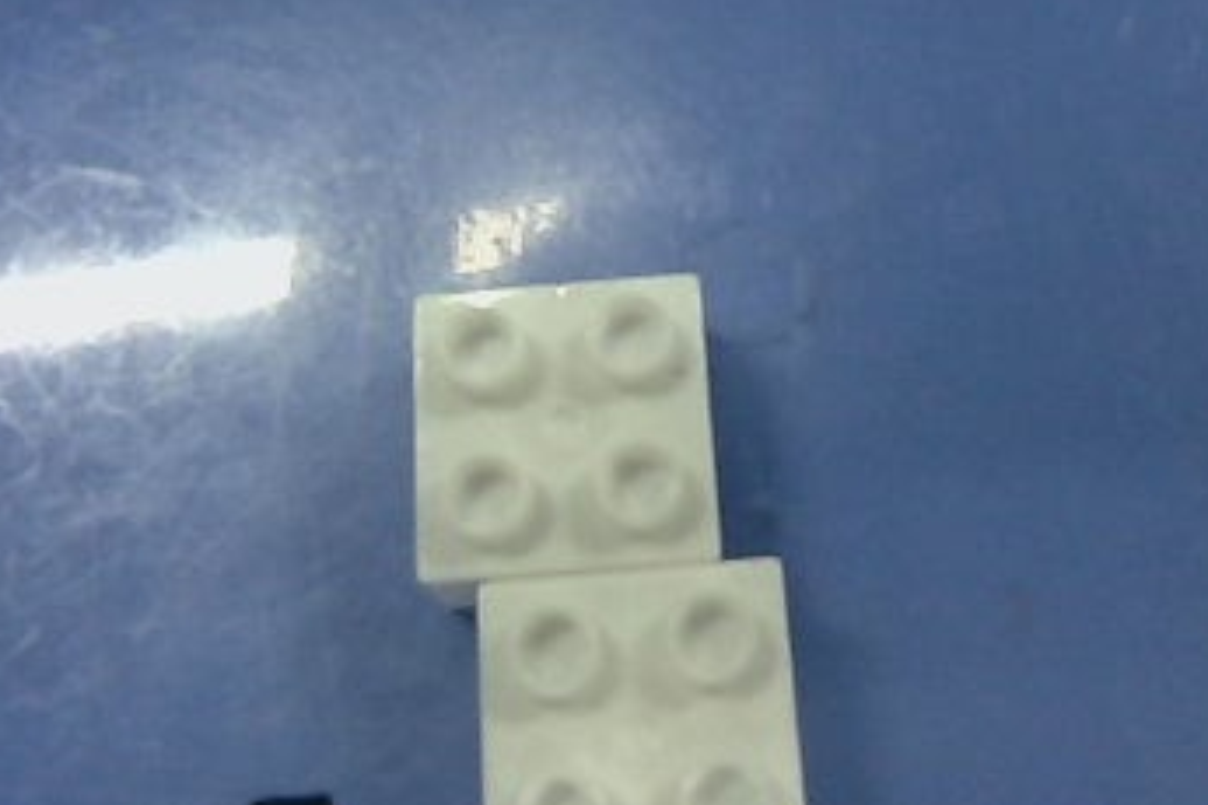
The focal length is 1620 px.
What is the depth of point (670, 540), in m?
0.169
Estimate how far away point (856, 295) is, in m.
0.200
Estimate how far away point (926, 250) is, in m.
0.202
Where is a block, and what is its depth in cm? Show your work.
Location: (639, 705)
Edge pixels: (485, 747), (795, 720)
Size in the image = sqrt((795 - 485)**2 + (747 - 720)**2) = 311 px
Physical size ~ 3.1 cm
Depth = focal length * physical size / size in the image = 1620 * 3.1 / 311 = 16.1 cm
